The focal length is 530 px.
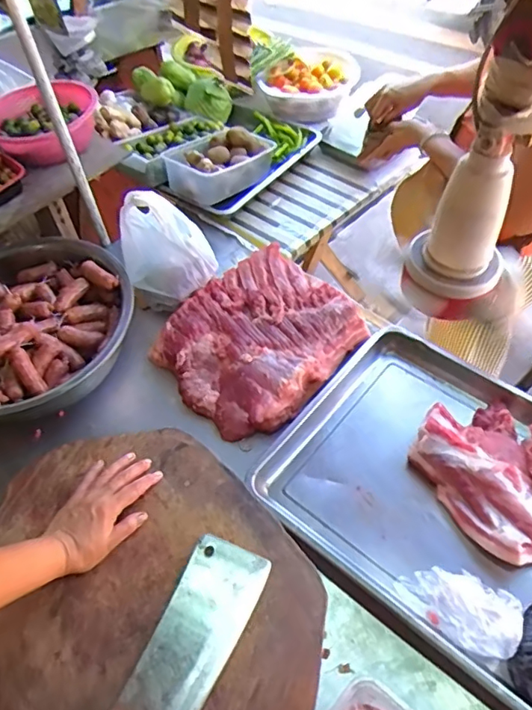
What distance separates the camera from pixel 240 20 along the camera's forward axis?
532mm

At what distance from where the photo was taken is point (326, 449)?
2.686ft

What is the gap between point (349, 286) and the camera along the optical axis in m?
1.850

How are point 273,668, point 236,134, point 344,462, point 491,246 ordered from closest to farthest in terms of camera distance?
point 491,246
point 273,668
point 344,462
point 236,134

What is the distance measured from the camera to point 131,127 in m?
1.257

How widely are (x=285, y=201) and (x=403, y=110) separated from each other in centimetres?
30.7

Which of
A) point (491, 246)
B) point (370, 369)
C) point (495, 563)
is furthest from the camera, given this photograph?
point (370, 369)

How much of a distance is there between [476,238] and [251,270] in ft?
2.025

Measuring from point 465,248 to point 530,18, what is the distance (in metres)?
0.159

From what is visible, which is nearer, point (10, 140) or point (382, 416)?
point (382, 416)

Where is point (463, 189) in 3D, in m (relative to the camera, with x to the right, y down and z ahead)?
(0.147, -0.124, 0.398)

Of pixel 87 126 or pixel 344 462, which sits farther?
pixel 87 126

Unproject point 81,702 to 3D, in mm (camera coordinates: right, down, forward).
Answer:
(-195, 366, 562)

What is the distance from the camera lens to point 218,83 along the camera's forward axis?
4.369 feet

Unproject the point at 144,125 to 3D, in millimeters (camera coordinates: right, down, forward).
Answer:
(-295, -558, 1296)

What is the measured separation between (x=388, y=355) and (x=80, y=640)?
0.610 m

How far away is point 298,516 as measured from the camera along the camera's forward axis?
752 millimetres

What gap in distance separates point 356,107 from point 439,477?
3.029 ft

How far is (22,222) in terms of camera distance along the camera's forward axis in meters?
1.011

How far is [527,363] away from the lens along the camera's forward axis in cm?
174.4

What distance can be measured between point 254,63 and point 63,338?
0.914 meters

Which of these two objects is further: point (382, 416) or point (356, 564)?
point (382, 416)

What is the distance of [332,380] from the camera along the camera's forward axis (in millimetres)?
858
